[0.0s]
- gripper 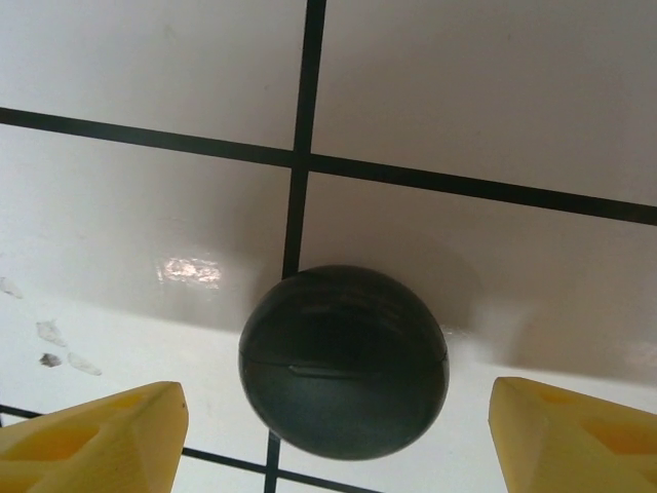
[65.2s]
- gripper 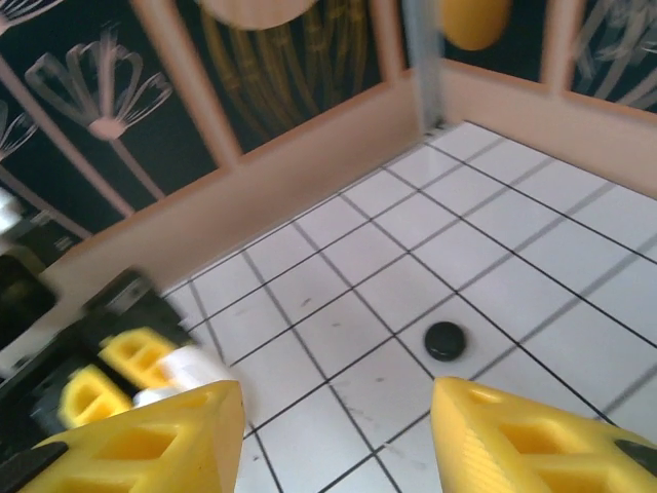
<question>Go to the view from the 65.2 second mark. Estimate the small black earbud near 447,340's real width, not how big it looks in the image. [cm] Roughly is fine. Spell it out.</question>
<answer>five centimetres</answer>
